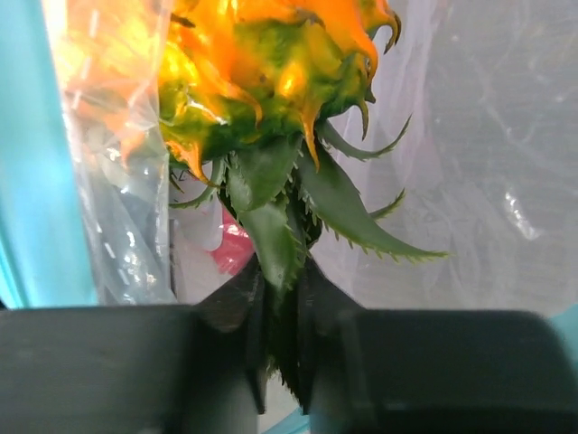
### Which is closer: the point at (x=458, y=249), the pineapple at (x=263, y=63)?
pineapple at (x=263, y=63)

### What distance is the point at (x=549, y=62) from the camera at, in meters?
0.349

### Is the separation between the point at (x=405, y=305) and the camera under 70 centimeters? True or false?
True.

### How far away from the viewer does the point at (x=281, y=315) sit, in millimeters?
111

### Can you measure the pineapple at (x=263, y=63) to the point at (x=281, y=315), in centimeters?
7.8

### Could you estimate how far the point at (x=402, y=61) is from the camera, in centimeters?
45.9

